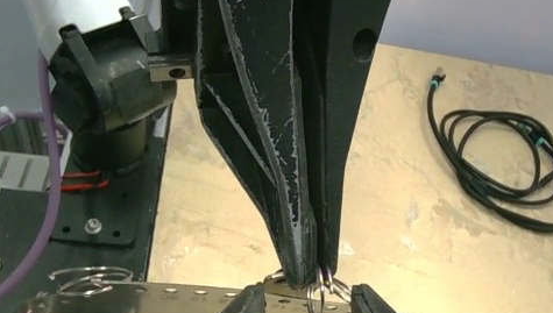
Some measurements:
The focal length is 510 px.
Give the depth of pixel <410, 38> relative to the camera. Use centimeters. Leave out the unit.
73.8
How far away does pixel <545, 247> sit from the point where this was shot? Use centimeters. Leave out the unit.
53.5
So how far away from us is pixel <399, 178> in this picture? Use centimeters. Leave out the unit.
55.8
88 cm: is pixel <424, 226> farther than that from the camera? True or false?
False
